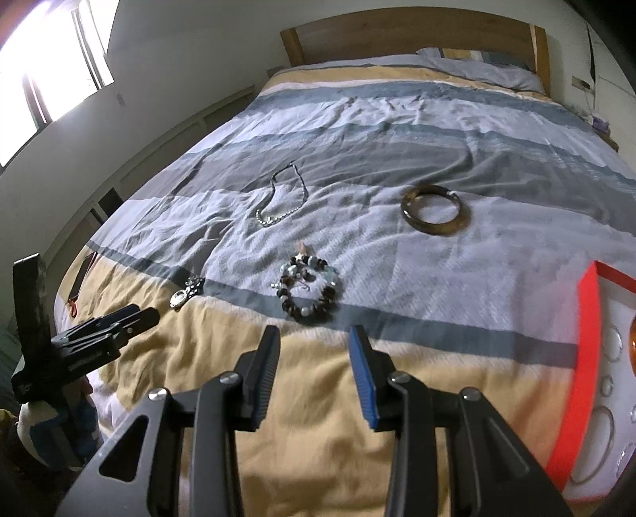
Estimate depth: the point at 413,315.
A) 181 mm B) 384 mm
A) 181 mm
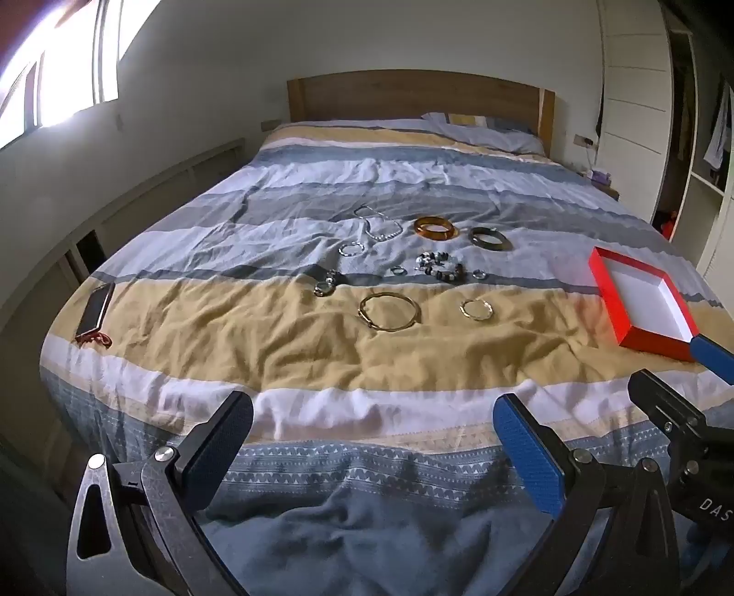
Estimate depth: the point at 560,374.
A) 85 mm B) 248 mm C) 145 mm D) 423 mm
B) 248 mm
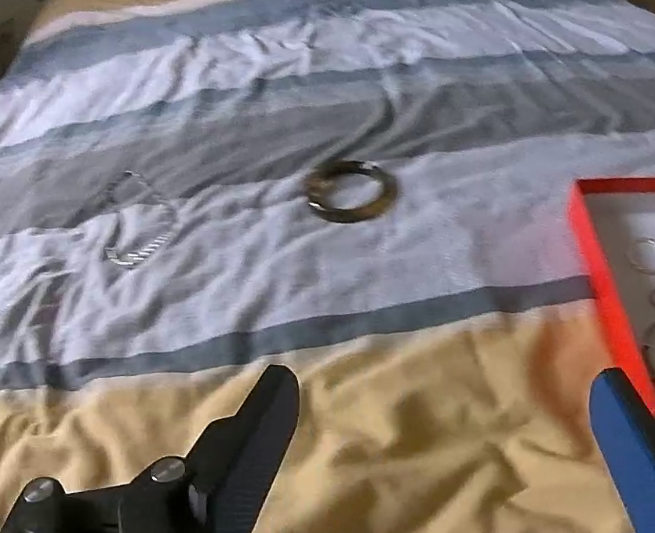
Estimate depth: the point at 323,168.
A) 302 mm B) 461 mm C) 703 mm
B) 461 mm
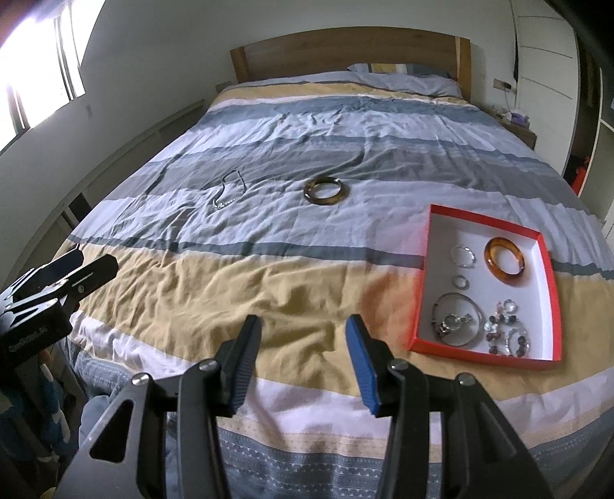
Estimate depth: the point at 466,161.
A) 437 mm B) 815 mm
A) 437 mm
